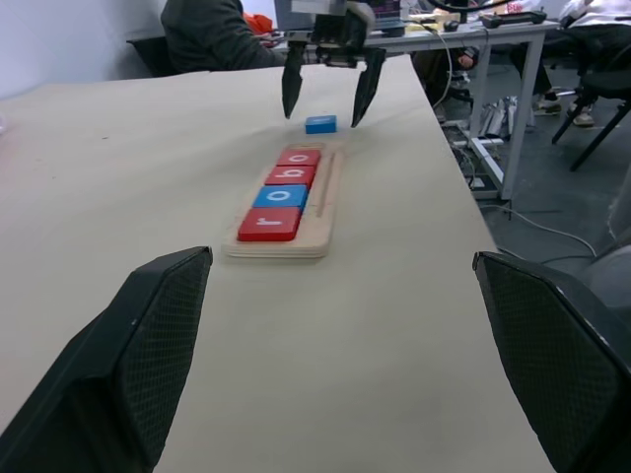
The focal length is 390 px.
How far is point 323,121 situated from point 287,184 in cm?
13.6

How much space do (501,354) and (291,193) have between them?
0.17 metres

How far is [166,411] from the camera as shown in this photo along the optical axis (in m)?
0.07

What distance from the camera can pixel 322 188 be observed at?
24.9cm

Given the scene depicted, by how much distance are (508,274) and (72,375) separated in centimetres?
8.3

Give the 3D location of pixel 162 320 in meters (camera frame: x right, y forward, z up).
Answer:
(-0.027, 0.069, -0.015)

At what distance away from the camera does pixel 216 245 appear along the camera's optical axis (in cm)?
21.5

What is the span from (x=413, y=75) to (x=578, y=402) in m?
0.54

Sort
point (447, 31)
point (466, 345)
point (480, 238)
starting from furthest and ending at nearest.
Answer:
point (447, 31) > point (480, 238) > point (466, 345)

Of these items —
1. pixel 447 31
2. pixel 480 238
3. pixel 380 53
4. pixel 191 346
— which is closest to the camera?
pixel 191 346

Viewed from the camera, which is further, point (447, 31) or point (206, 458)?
point (447, 31)

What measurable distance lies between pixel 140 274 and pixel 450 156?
10.65 inches

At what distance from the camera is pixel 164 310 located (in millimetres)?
69

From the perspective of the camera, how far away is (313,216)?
21.8cm

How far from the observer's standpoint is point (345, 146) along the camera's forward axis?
31.3 centimetres

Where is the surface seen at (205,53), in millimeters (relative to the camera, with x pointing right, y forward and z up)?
(-284, 987, 478)

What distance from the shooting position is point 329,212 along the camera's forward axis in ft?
0.73

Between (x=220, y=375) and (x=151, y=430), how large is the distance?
47 millimetres

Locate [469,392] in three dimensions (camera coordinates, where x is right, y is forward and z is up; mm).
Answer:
(39, 99, -40)

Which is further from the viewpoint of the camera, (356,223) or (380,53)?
(380,53)

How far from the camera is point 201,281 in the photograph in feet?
0.30

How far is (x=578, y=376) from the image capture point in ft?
0.20

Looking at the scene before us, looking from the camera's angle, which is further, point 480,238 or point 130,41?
point 130,41
